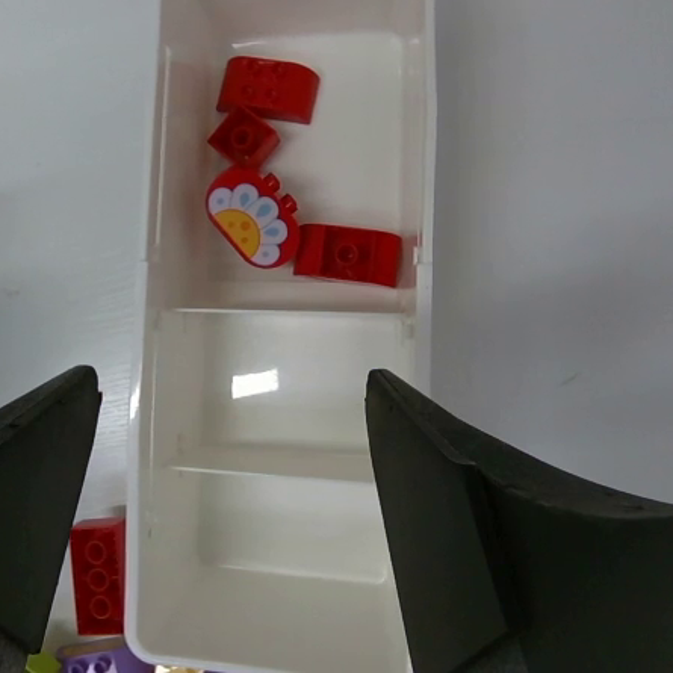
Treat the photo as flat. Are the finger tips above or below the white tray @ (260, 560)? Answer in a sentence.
In the photo, the finger tips are above the white tray @ (260, 560).
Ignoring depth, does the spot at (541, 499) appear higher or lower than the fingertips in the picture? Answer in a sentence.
The spot at (541, 499) is lower in the picture.
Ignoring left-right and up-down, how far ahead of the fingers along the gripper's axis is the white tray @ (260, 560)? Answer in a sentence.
Moving straight along its axis, the tool tip reaches the level of the white tray @ (260, 560) after 0.036 m.
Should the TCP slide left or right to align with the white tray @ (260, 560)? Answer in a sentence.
With the gripper as reference, the white tray @ (260, 560) sits to the right.
